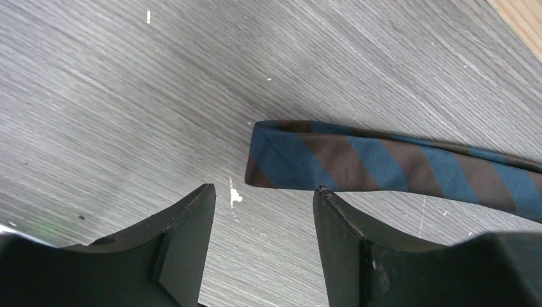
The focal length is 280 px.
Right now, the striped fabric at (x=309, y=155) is 5 centimeters from the gripper tips.
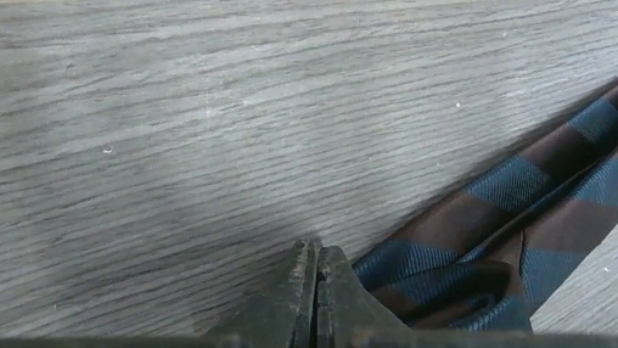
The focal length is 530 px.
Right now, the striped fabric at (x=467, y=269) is 6 centimeters from the gripper tips.
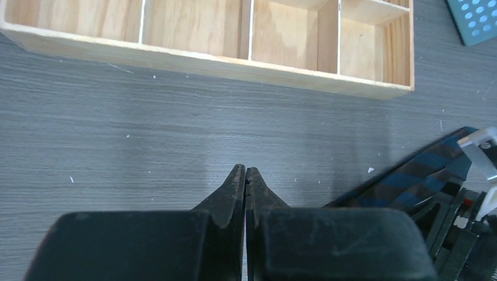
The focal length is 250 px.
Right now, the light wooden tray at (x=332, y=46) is 24 centimeters from the gripper tips.
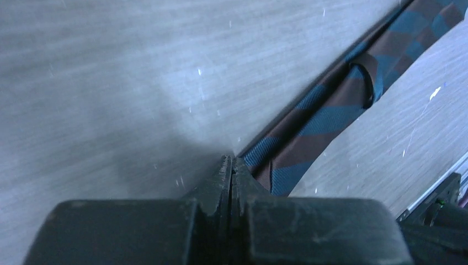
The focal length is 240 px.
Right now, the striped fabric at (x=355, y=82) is 12 centimeters from the gripper tips.
